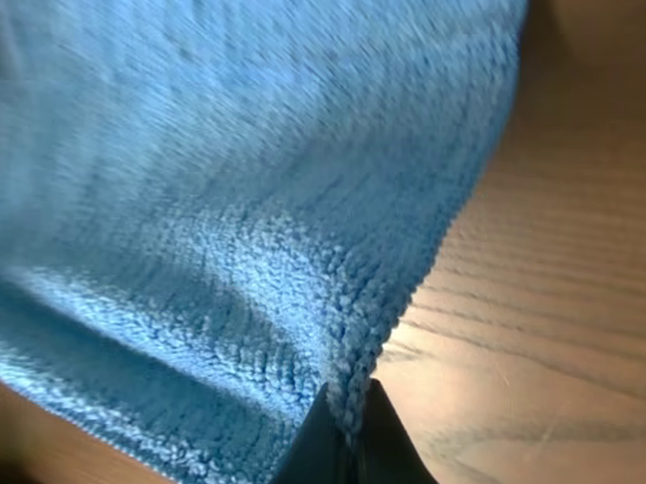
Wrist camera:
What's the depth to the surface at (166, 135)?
20.3 centimeters
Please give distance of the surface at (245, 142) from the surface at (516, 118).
10.2 centimeters
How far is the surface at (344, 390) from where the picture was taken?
8.5 centimeters
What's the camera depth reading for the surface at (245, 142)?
18.8 centimeters
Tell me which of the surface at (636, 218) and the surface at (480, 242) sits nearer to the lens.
The surface at (636, 218)
